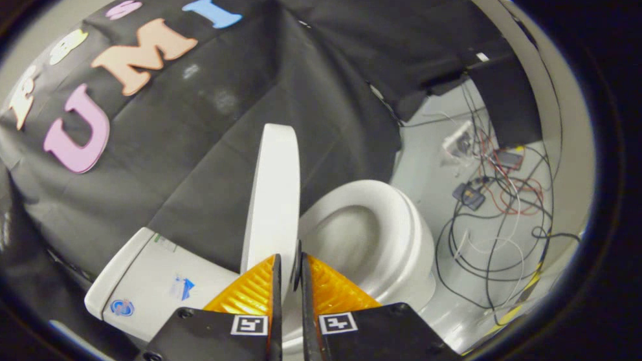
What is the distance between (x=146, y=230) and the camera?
411 mm

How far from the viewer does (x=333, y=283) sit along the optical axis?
0.106m

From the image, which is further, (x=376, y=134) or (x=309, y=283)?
(x=376, y=134)

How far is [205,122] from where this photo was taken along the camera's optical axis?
0.637 m

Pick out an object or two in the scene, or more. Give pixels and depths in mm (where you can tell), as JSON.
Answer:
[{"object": "toilet lid", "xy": [274, 199]}, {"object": "floor", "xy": [428, 148], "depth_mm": 898}, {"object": "seat", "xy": [390, 218]}, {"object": "open bowl", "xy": [347, 239]}, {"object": "tank", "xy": [150, 280], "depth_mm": 292}]

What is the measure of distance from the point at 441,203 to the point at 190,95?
3.239ft

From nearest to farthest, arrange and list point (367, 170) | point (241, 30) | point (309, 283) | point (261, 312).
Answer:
point (261, 312)
point (309, 283)
point (241, 30)
point (367, 170)

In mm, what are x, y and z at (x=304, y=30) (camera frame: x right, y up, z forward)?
(-48, 887, 833)

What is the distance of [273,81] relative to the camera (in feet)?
2.532

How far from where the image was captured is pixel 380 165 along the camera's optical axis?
1125 millimetres

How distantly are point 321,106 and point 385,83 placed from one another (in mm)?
418

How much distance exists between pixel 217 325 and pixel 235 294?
0.106ft

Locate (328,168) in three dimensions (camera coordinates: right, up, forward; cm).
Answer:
(3.4, 6.0, 93.6)

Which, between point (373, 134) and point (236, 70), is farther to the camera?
point (373, 134)

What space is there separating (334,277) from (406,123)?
129.1 cm

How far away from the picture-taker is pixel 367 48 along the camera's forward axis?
84.9 centimetres

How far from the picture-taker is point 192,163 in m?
0.626

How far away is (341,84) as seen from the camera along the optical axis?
959 mm
